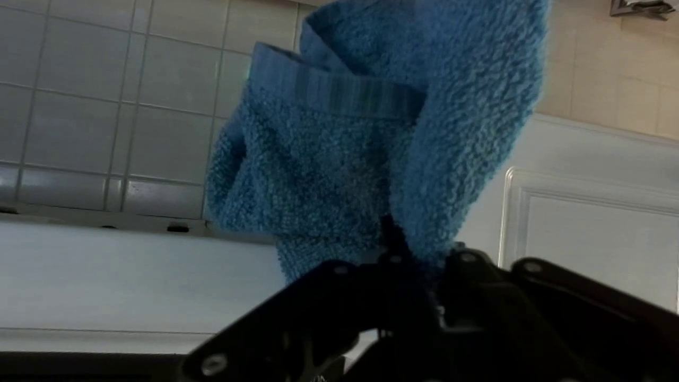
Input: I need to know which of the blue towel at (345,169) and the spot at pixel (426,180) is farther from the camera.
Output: the blue towel at (345,169)
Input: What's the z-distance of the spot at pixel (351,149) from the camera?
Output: 5.9 inches
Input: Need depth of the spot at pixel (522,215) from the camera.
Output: 16.5 inches
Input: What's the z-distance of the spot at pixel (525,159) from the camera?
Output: 16.6 inches
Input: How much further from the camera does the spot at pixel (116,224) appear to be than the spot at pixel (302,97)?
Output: 17.2 inches
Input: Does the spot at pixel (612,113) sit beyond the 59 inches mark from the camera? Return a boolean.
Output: false
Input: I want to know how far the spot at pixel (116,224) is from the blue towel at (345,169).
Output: 21.8 inches
